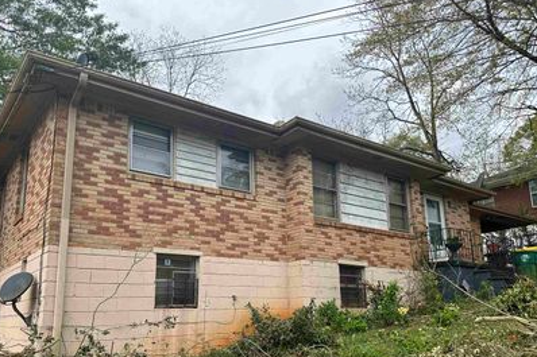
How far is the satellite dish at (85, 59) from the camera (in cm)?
801.2
